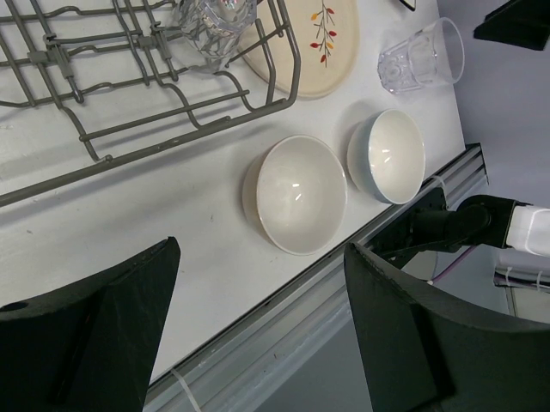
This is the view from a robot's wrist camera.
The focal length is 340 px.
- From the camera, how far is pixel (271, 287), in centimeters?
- 38.3 centimeters
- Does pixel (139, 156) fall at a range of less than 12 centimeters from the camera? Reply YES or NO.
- NO
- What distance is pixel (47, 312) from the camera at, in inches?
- 2.8 inches
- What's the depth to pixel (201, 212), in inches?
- 13.0 inches
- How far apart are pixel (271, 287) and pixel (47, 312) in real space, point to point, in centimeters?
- 32.3 centimeters
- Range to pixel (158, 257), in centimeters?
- 12.6 centimeters
